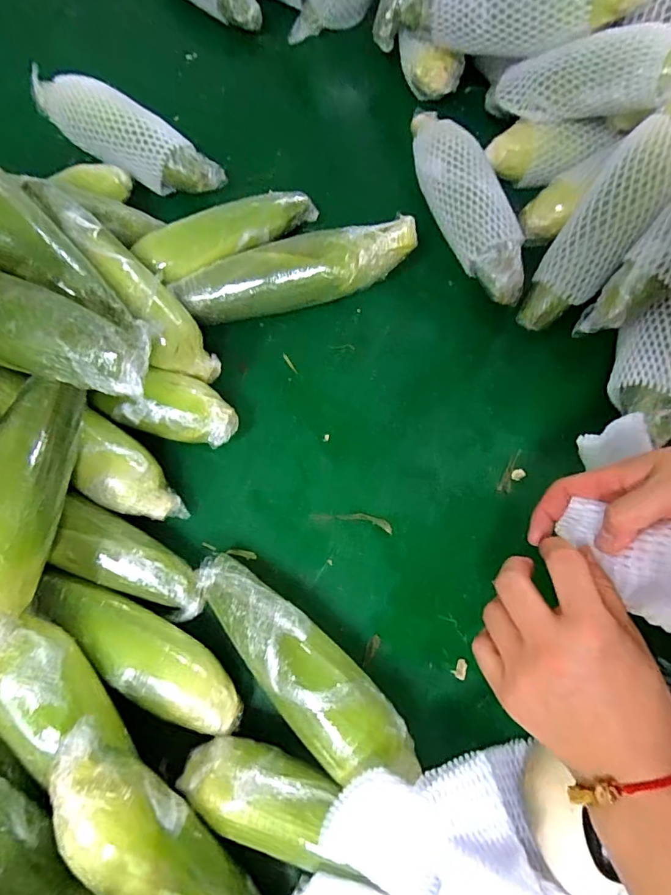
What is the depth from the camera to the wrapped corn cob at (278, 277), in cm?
51.2
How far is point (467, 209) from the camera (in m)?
0.51
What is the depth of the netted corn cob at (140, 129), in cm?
57.6
